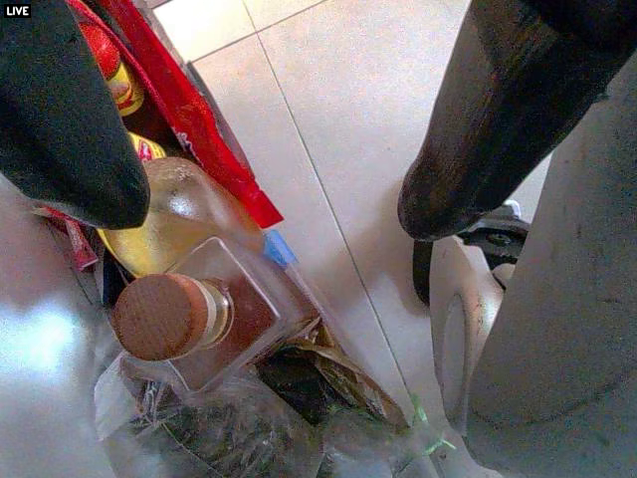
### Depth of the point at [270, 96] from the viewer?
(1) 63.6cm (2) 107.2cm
(1)

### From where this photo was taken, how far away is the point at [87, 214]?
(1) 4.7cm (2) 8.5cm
(2)

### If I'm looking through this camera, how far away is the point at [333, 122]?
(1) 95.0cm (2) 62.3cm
(2)

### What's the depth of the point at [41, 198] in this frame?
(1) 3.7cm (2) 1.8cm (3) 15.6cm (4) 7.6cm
(4)

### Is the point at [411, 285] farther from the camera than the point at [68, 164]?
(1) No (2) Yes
(2)

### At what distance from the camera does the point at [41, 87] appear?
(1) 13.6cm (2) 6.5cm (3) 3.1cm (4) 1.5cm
(2)

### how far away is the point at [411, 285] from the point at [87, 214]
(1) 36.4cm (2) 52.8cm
(2)

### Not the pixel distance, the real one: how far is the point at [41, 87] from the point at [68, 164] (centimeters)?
1.3cm

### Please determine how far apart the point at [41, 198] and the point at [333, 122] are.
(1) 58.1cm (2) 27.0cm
(1)

